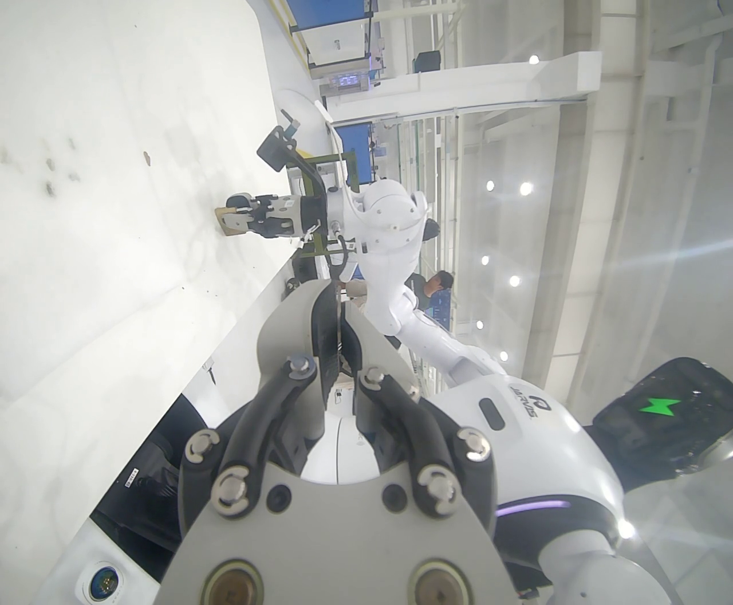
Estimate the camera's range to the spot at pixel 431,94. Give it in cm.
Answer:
The spot at pixel 431,94 sits about 372.3 cm away.
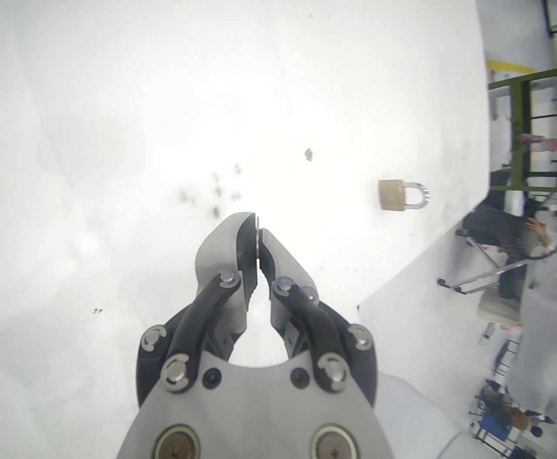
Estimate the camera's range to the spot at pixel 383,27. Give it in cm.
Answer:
The spot at pixel 383,27 sits about 25.6 cm away.
